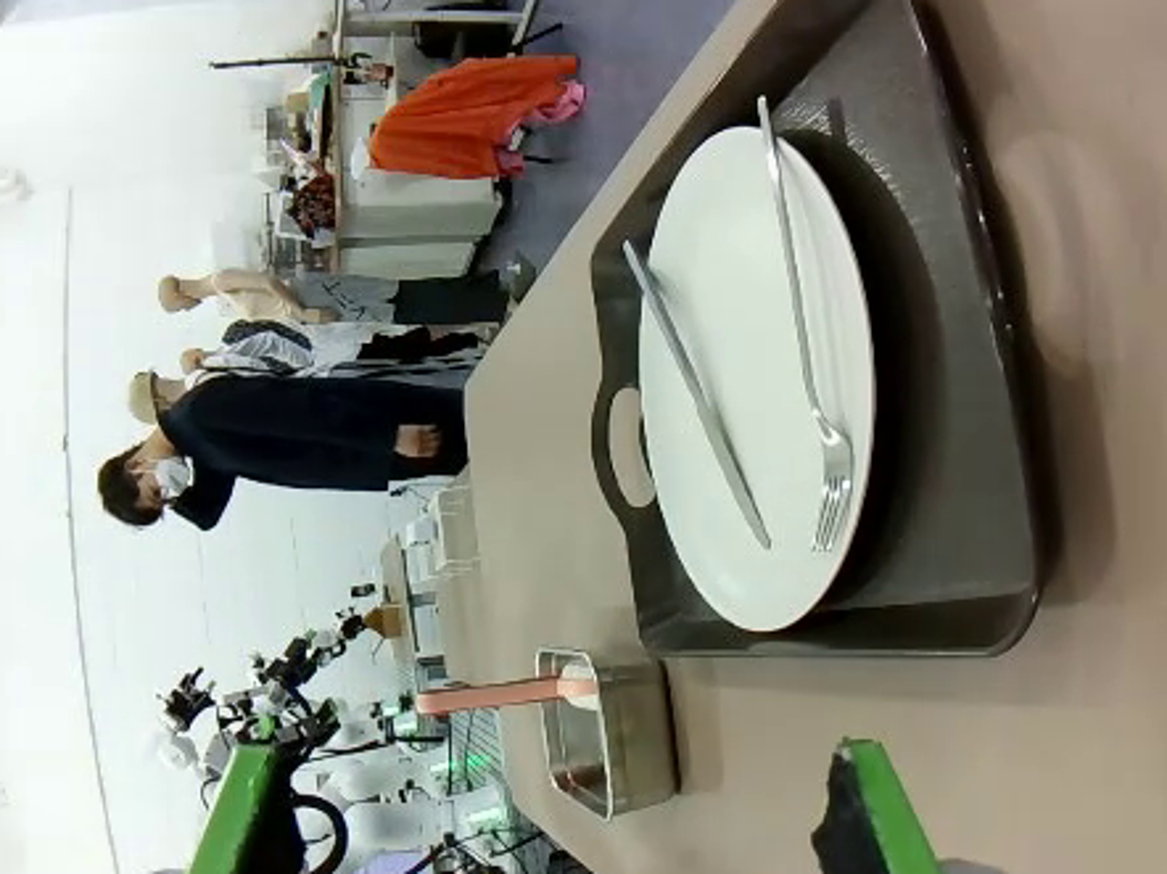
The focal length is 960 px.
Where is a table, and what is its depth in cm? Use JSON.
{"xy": [1157, 524], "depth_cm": 26.6}
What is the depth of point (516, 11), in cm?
378.3
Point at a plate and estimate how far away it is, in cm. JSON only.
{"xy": [764, 368], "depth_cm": 47.8}
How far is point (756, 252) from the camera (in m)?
0.468
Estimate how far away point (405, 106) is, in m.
3.091
